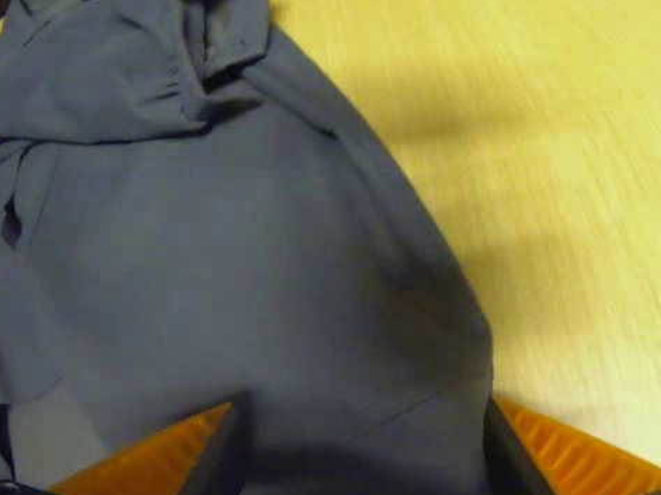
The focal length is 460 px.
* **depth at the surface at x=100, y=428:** 0.174 metres
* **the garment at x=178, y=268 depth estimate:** 0.194 metres
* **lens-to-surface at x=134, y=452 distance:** 0.110 metres
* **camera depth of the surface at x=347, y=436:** 0.149 metres
